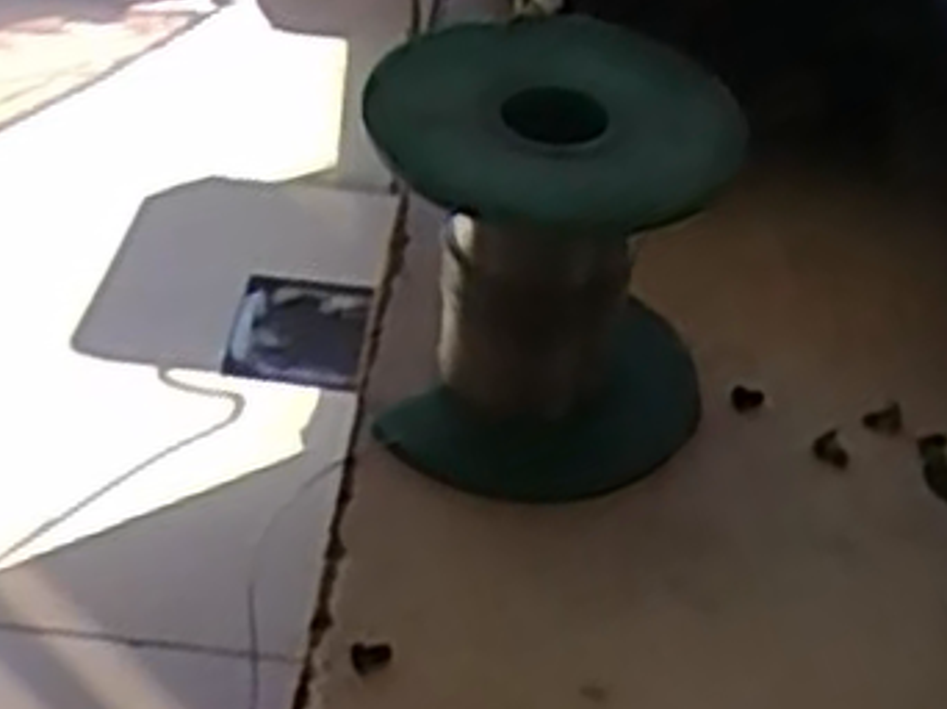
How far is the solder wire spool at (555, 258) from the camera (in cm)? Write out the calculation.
Edge pixels: (555, 16), (555, 503)
Actual span ≈ 9.4 cm
Apparent span = 503 − 16 = 487 px
Focal length ≈ 1770 px
Distance = focal length × actual span ÷ apparent span = 1770 × 9.4 ÷ 487 = 34.2 cm
